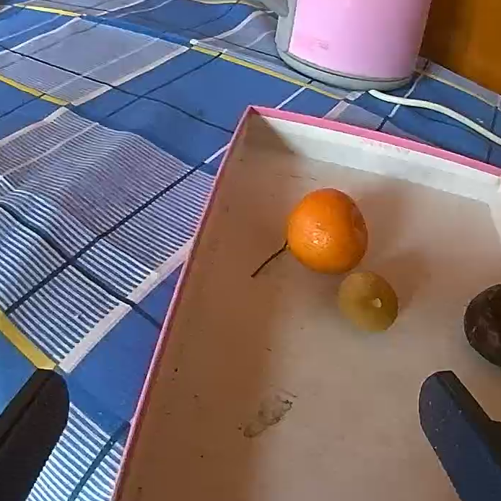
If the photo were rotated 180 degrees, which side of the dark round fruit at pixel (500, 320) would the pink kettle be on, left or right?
right
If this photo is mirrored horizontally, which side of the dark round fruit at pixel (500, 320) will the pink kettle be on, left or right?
right
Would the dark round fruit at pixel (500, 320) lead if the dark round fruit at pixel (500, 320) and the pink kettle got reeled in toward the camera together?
yes
